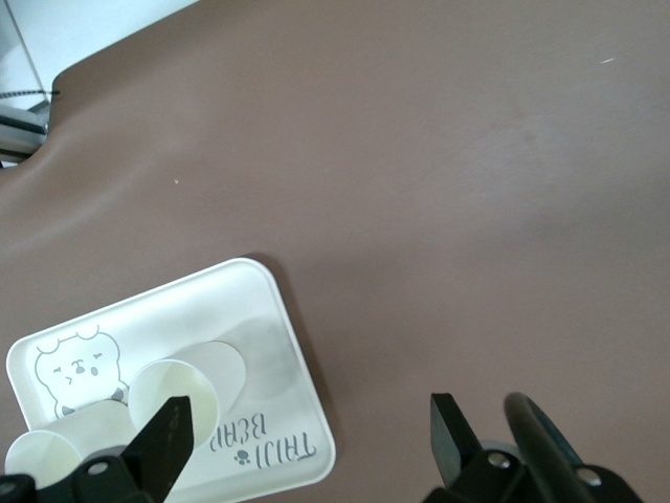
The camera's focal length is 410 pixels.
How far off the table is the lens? Around 36.1 cm.
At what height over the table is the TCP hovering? Around 20.6 cm.
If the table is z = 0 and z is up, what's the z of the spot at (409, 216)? Around 0.0 cm.
